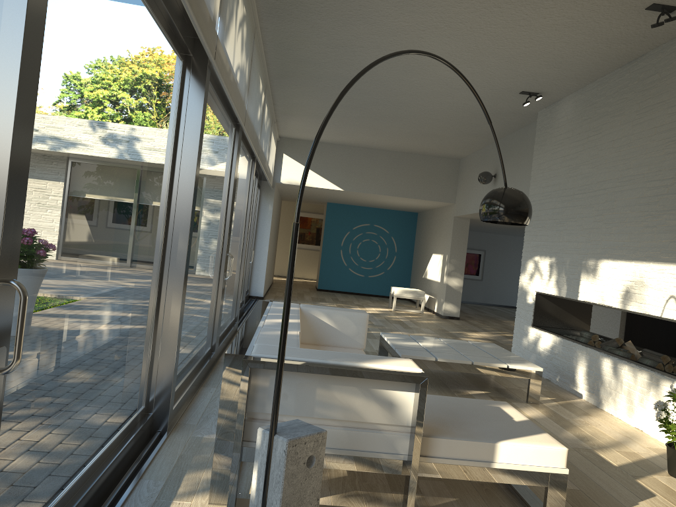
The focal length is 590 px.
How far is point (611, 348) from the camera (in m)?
5.371
